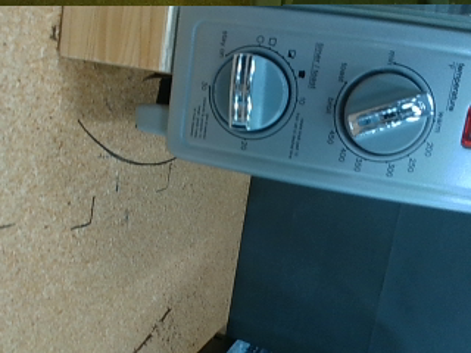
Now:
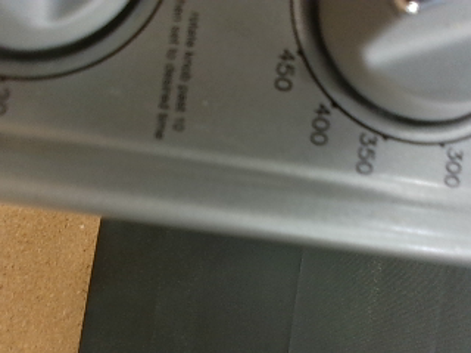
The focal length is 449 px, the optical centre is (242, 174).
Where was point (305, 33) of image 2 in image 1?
[338, 124]
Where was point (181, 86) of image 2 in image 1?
[297, 142]
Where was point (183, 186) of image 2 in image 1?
[297, 172]
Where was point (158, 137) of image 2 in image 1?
[289, 157]
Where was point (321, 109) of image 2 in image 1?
[343, 150]
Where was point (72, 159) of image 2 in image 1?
[265, 163]
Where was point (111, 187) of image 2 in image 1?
[276, 172]
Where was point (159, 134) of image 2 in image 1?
[290, 157]
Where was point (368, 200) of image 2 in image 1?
[357, 180]
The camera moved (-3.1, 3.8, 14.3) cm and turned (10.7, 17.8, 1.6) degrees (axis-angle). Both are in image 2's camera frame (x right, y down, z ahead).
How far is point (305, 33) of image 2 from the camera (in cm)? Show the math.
In image 1: (338, 124)
Lens distortion: small
Without the rotation = (338, 124) rotated by (-10.7, -17.8, -1.6) degrees = (196, 208)
Shift in y = 208 - 33 = 175 px
Pixels from centre = 208 - 174 = 34 px
Depth = (focal length × move down - pixels from centre × move ahead) / shift = (449 × 3.8 - 34 × 14.3) / 175 = (1706.2 - 486.2) / 175 = 1220 / 175 = 7.0 cm
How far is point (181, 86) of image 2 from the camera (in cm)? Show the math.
In image 1: (297, 142)
Lens distortion: small
Without the rotation = (297, 142) rotated by (-10.7, -17.8, -1.6) degrees = (156, 227)
Shift in y = 227 - 86 = 141 px
Pixels from centre = 227 - 174 = 53 px
Depth = (focal length × move down - pixels from centre × move ahead) / shift = (449 × 3.8 - 53 × 14.3) / 141 = (1706.2 - 757.9) / 141 = 948.3 / 141 = 6.7 cm
